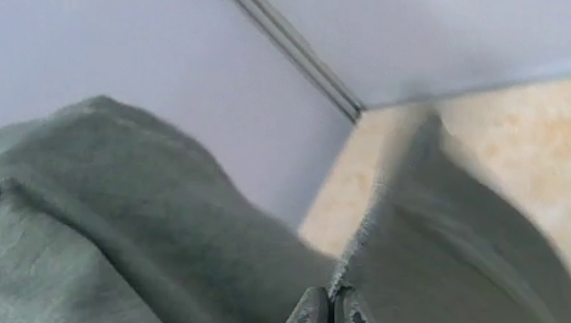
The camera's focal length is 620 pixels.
Which has the lower depth value, the point at <78, 220> or the point at <284, 7>? Use a full sentence. Checking the point at <78, 220> against the point at <284, 7>, the one with less depth is the point at <78, 220>.
Straight-line distance, the point at <284, 7> to the point at <225, 91>? Use a full sentence. Measured in 3D, the distance from the point at <284, 7> to the point at <225, 91> is 168 millimetres.
If I'm looking through this camera, how far away is the point at <356, 214>? Use a full sentence. In camera coordinates, the point at <356, 214> has a depth of 940 millimetres.
Okay, how far behind the point at <16, 177> does the point at <225, 91> sit? Use a full sentence. In this image, the point at <225, 91> is behind the point at <16, 177> by roughly 703 millimetres.
What's the 3D distance the point at <339, 76> to the point at <356, 214>? Use a full sentence. The straight-line distance between the point at <339, 76> and the point at <356, 214> is 298 millimetres.
